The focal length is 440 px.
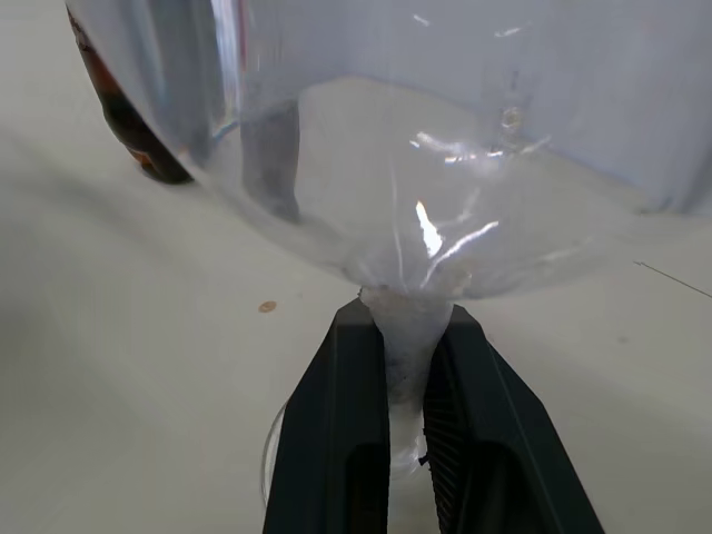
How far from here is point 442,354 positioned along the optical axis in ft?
0.236

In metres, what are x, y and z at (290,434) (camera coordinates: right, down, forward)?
(-0.008, 0.023, 0.061)

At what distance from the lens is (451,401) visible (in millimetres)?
66

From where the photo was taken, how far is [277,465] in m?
0.058

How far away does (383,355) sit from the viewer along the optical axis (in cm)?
7.0

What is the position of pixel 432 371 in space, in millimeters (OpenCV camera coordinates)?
(14, 18, 75)

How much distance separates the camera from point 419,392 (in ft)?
0.259

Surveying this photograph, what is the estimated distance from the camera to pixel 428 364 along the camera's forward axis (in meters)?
0.076

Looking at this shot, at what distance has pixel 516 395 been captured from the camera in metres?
0.066

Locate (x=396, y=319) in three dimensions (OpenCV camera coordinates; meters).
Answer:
(0.008, 0.009, 0.072)

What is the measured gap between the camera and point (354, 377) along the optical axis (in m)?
0.066

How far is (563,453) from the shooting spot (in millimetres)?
61
